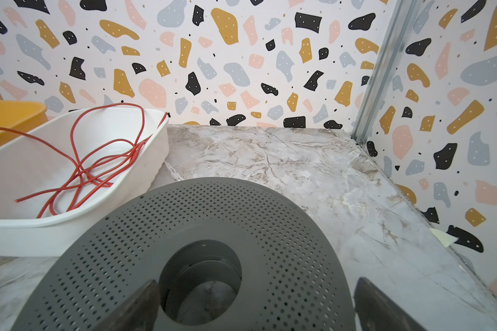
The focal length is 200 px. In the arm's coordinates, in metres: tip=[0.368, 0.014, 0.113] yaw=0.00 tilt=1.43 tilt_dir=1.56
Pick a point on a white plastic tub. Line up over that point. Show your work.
White plastic tub: pixel (22, 169)
Where the gripper would land: (250, 322)
Gap right in the picture ≈ -0.286 m
Gap up in the picture ≈ 0.161 m
Picture right, in the arm's axes = (cos(yaw), sin(yaw)) = (cos(0.00), sin(0.00)) = (1.000, 0.000)
Picture up, in the arm's axes = (-sin(yaw), cos(yaw)) = (0.000, 1.000)
Move = gap right · picture right + gap up · picture up = -0.286 · (1.000, 0.000) + 0.161 · (0.000, 1.000) = (-0.286, 0.161) m
Goal = tip + move = (0.368, 0.014) + (-0.286, 0.161) = (0.082, 0.175) m
Length of the move = √((-0.286)² + 0.161²) = 0.328 m
Already lined up (within 0.02 m)? 0.328 ≥ 0.02, so no
